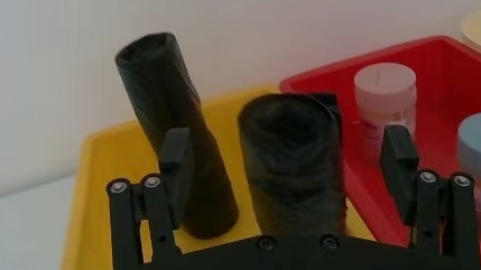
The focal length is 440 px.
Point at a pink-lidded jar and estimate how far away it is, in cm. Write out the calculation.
Position in the image: (387, 96)
Edge pixels: (358, 114), (414, 110)
Span in pixels = √((414 − 358)² + (114 − 110)²) = 56 px
Real span ≈ 4.8 cm
Distance = focal length × real span / span in pixels = 440 × 4.8 / 56 = 37.7 cm
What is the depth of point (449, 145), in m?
0.428
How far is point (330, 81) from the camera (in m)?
0.453
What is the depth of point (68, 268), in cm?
27.3
